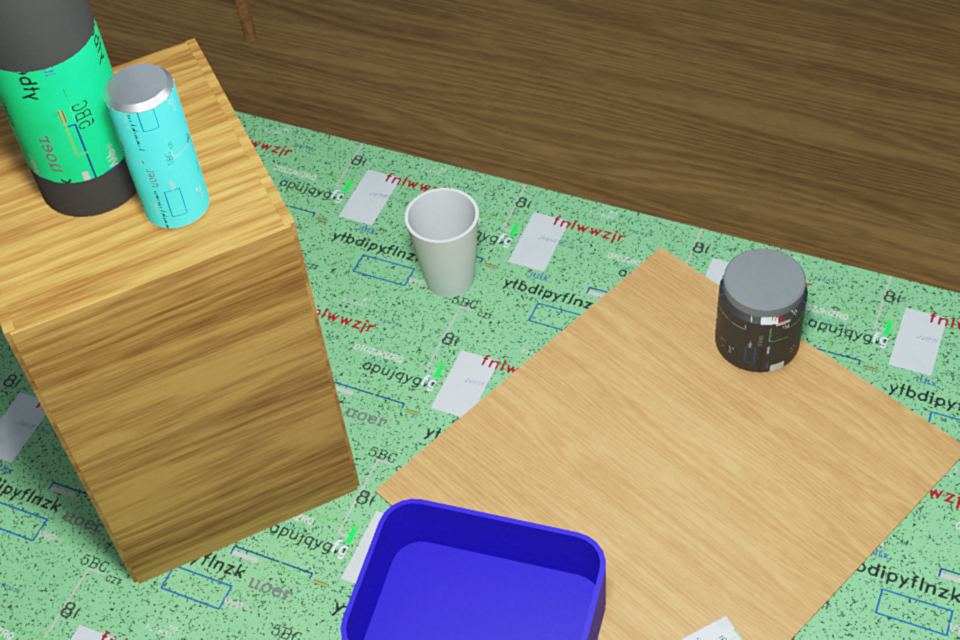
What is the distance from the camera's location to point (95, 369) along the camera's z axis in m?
1.181

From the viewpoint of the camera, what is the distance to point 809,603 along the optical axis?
53.21 inches

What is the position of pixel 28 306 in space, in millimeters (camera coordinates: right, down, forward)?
(-350, -10, 1131)

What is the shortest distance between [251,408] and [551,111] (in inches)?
73.12

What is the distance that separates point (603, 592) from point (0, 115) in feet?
2.234

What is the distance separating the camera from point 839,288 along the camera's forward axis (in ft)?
5.206

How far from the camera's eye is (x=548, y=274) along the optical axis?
64.11 inches

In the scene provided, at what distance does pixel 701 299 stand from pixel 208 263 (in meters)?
0.630

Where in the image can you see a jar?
[761, 310]

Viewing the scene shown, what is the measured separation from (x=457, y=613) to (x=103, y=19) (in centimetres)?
235.8

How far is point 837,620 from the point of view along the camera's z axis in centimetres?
134.2

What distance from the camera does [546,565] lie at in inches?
54.59

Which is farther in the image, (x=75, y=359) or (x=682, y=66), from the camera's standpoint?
(x=682, y=66)

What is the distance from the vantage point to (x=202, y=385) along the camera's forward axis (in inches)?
49.29

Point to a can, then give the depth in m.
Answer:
[157, 145], 1.097 m

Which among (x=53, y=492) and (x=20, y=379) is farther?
(x=20, y=379)

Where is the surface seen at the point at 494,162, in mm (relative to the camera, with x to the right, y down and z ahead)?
(30, -320, 2970)

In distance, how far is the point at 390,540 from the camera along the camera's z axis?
138.4cm

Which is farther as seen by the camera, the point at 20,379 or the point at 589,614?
the point at 20,379
